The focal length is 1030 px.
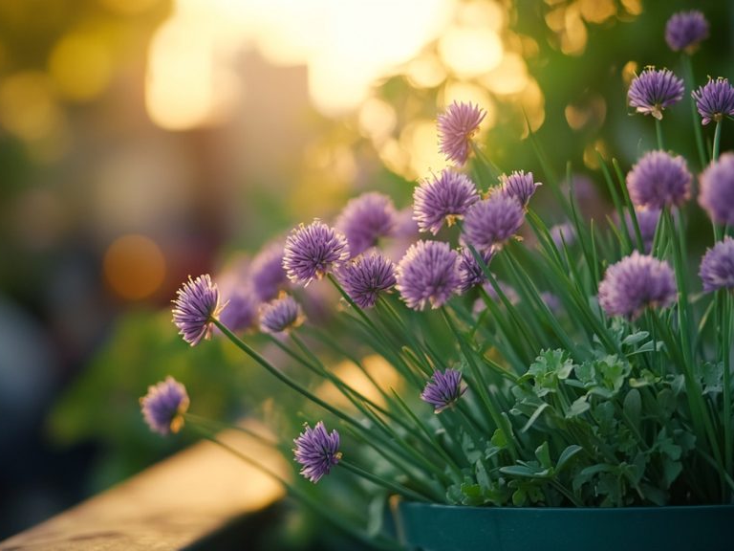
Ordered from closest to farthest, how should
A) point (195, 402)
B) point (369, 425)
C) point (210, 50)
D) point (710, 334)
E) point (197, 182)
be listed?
1. point (369, 425)
2. point (710, 334)
3. point (195, 402)
4. point (210, 50)
5. point (197, 182)

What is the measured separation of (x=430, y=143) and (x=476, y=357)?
65 cm

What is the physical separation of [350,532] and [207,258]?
13204mm

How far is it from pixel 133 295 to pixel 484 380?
12073 millimetres

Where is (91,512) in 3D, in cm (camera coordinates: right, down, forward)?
(-38, 33, 141)

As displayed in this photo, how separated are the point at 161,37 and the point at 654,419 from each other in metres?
11.6

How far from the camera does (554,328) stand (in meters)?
0.76

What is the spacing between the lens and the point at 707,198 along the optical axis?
1.89ft

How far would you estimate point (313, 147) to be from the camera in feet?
6.07

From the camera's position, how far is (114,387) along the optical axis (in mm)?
1958

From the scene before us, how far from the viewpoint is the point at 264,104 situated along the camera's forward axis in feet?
64.2

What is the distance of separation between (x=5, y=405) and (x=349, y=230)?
225 inches

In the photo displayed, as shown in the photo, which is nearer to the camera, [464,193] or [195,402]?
[464,193]

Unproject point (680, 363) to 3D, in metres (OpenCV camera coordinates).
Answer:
(0.22, 0.06, 0.72)

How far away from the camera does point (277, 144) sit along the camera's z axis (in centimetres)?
1865

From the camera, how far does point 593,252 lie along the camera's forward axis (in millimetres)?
827

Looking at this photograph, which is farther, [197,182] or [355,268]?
[197,182]

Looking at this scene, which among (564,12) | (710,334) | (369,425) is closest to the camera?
(369,425)

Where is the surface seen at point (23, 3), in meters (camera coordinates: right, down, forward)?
(-3.51, -2.78, 10.42)

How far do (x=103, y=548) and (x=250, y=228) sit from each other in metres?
1.46

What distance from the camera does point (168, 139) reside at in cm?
1897

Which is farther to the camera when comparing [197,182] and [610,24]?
[197,182]

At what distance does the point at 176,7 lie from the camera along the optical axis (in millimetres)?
11769
